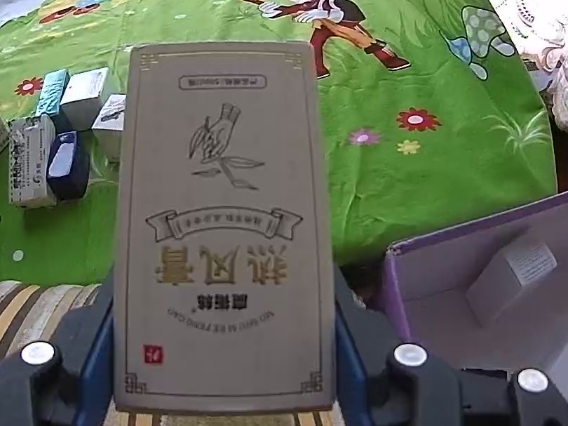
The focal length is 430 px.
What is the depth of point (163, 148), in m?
0.106
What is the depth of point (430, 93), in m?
0.349
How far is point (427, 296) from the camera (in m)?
0.326
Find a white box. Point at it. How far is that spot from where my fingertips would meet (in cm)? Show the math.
Where the fingertips would meet: pixel (229, 277), depth ≈ 12.9 cm
White box: pixel (88, 90), depth ≈ 36.4 cm
Ahead = object depth − fingertip depth = 36.4 − 12.9 = 23.5 cm
Right of the fingertips ≈ -12.2 cm
Down from the fingertips ≈ -9.6 cm
Straight-line distance = √(ahead² + right² + down²) = √(23.5² + (-12.2)² + (-9.6)²) = 28.2 cm
